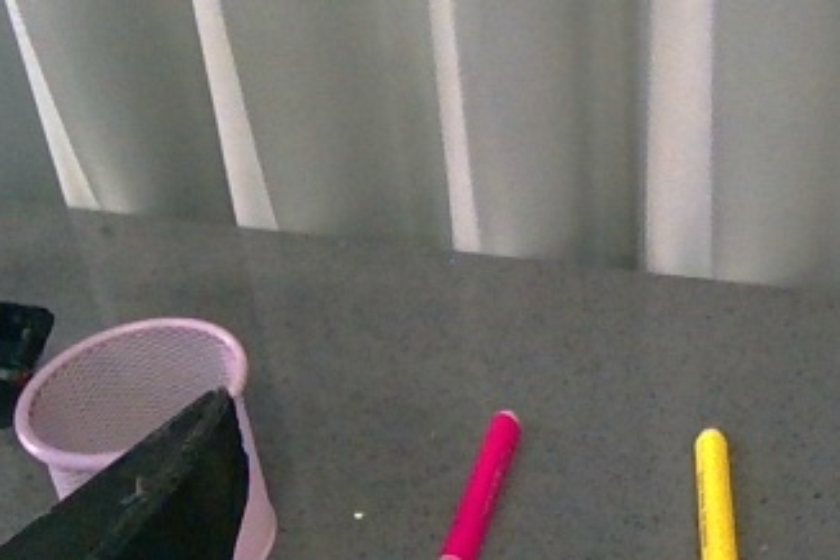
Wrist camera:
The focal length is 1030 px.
Do you know how far the fingertips are from the cup? No need to be exact. Don't use digits.
forty-one centimetres
As the gripper's camera sees it, which way, up or down, to aim at the pink pen?
down
how far in front of the tool tip is the pink pen, along the approach
No need to be exact. Don't use digits.
twenty-four centimetres
